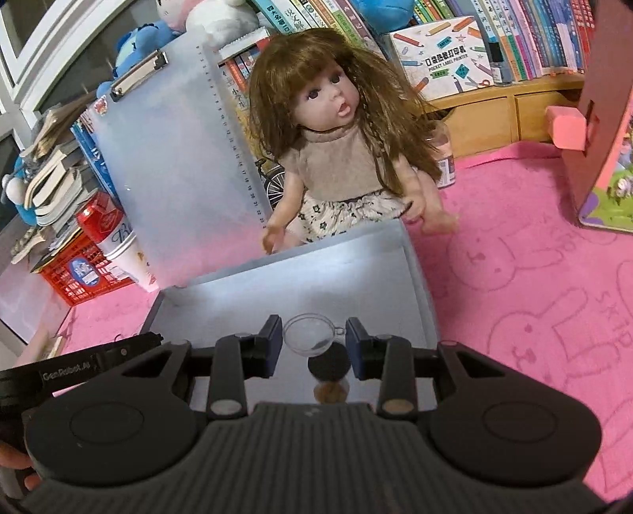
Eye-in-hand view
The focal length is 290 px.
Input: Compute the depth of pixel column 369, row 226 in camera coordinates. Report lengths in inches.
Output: About 10.4 inches from the camera.
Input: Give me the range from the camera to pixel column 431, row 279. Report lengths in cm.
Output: About 23.5 centimetres from the camera.
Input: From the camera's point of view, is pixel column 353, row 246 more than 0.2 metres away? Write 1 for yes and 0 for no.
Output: 1
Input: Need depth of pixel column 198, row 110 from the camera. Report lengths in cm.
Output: It's roughly 30.2 centimetres from the lens.
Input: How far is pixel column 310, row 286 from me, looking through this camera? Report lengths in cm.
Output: It's 27.9 centimetres away.
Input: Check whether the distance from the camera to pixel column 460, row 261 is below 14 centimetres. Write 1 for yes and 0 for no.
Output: 0
